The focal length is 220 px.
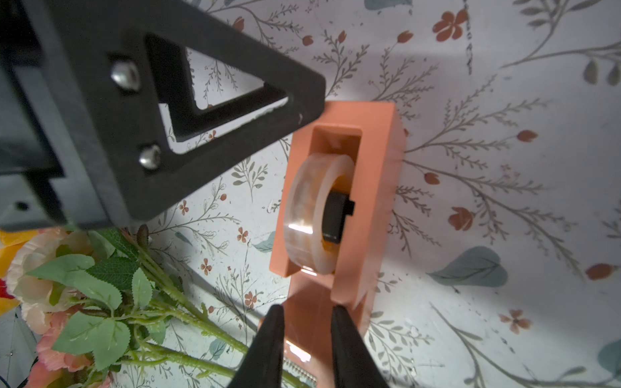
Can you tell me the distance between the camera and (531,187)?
4.26 inches

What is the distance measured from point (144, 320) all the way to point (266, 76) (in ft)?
0.741

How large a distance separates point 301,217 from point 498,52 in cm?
13.0

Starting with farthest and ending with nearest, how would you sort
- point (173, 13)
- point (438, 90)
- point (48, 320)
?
point (48, 320) → point (438, 90) → point (173, 13)

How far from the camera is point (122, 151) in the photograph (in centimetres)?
6.1

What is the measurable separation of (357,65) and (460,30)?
0.189 ft

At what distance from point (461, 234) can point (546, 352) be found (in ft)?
0.190

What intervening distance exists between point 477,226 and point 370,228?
0.233ft

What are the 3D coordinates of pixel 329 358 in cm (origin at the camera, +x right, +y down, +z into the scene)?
(0.8, 6.4, 9.4)

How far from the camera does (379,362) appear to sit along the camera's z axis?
0.137 metres

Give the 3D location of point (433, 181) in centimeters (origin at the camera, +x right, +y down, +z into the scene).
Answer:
(7.0, -0.7, 12.7)

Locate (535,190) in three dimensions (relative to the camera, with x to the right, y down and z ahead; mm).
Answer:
(108, -2, 108)

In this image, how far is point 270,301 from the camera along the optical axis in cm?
17.6

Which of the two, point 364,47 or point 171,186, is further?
point 364,47

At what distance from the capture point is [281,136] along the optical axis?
9.0 cm

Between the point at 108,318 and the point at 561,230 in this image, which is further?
the point at 108,318

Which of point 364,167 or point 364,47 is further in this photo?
point 364,47

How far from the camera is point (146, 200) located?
68 mm

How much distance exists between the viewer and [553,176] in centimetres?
10.5

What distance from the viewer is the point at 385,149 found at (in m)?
0.085

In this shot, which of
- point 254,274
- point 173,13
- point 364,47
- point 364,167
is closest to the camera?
point 173,13

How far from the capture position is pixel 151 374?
0.247 metres

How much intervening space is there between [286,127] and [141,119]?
1.87 inches
